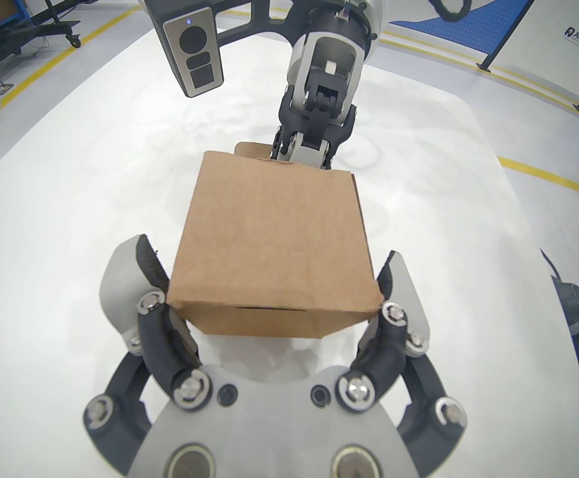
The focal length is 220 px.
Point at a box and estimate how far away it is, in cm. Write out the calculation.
Location: (276, 240)
Edges: (181, 238), (371, 266)
Size in the image = √((371 - 181)² + (266 - 238)²) = 192 px
Real size ≈ 8.1 cm
Distance from the camera = focal length × real size / size in the image = 220 × 8.1 / 192 = 9.3 cm
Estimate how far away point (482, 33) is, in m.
1.845
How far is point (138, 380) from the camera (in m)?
0.073
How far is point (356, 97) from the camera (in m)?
0.321
